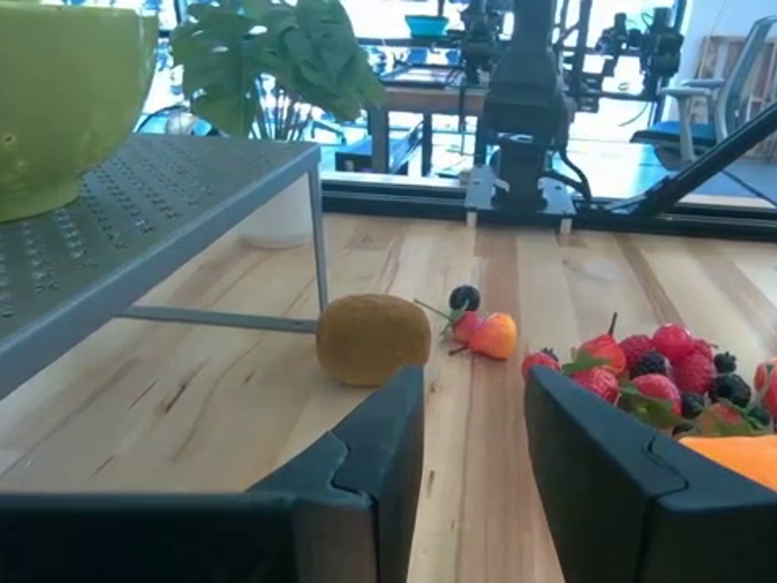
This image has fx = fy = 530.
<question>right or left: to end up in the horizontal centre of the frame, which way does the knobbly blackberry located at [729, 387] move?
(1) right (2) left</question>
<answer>2</answer>
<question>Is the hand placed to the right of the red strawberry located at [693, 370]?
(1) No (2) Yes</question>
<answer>1</answer>
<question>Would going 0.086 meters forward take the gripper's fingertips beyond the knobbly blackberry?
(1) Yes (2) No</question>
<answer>2</answer>
